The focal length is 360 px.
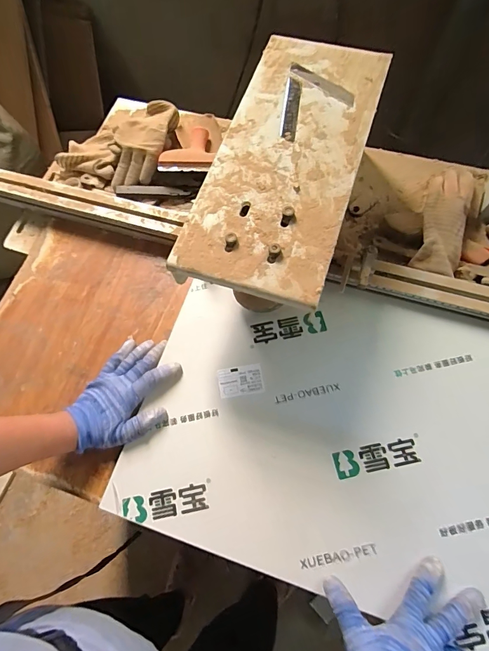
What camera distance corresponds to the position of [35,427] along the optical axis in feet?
1.354

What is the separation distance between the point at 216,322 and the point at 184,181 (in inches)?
10.38

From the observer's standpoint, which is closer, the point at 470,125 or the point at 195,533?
the point at 195,533

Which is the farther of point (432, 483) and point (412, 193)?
point (412, 193)

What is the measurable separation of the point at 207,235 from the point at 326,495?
33.9 centimetres

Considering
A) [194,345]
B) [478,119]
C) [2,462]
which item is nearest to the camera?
[2,462]

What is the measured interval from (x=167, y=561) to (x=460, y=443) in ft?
3.251

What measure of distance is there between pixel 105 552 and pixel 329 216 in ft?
3.993

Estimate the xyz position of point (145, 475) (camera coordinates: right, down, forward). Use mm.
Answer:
(-124, 189, 458)

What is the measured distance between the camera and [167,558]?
1104mm

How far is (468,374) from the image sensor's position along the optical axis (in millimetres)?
480

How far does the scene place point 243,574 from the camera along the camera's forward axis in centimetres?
103.7

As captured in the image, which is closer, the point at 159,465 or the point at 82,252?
the point at 159,465

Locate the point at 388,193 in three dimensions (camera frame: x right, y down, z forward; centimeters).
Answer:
(23.8, -21.9, 60.0)

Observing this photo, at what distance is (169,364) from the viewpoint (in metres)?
0.490

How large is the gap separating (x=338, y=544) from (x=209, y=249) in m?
0.367

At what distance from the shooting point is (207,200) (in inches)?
15.49

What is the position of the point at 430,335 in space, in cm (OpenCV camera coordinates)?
(25.5, 1.4, 49.7)

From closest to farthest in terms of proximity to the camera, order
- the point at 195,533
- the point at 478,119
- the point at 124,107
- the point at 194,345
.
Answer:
the point at 195,533 < the point at 194,345 < the point at 124,107 < the point at 478,119

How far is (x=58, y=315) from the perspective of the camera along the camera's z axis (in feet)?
1.841

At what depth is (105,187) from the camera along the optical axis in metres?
0.630

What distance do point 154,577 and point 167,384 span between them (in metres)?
0.887

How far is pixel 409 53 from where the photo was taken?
1.183 metres
